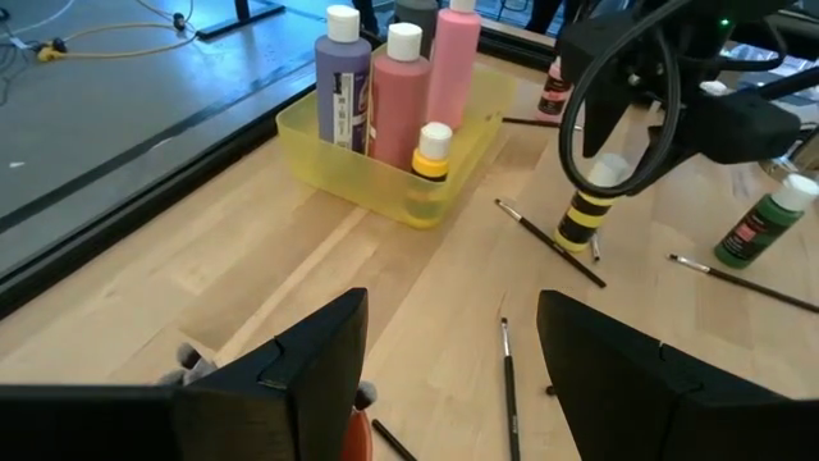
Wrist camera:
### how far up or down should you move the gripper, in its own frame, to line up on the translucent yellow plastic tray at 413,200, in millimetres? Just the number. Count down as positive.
+45

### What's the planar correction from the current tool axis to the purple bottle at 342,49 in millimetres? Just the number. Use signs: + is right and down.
(-72, -84)

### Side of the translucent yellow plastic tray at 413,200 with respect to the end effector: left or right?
left

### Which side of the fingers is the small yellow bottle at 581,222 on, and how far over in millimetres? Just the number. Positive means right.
+145

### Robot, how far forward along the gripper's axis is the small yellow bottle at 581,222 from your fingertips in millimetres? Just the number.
269

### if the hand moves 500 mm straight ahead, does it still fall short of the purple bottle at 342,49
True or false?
false

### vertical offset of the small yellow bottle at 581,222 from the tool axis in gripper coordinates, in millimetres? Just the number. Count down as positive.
+65

